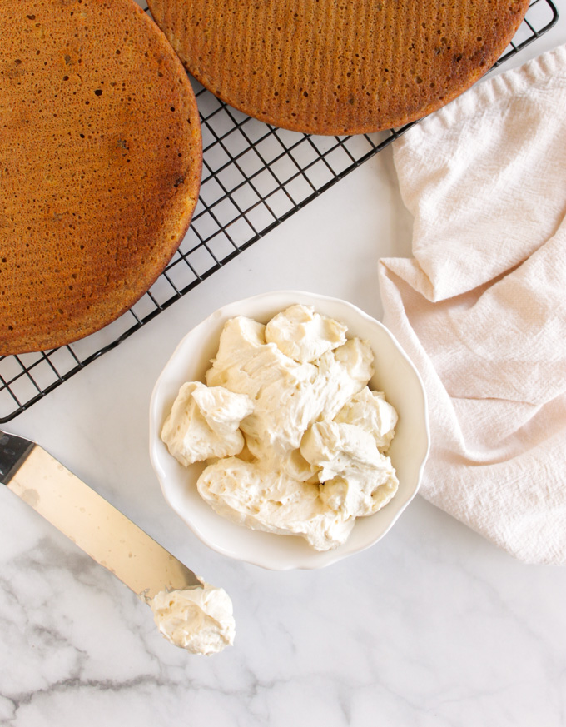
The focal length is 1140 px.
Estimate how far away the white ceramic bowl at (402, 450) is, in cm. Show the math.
Edge pixels: (149, 431), (429, 431)
True span ≈ 14.1 cm
Apparent span = 429 − 149 = 280 px
Distance from the camera = focal length × true span / apparent span = 1140 × 14.1 / 280 = 57.4 cm
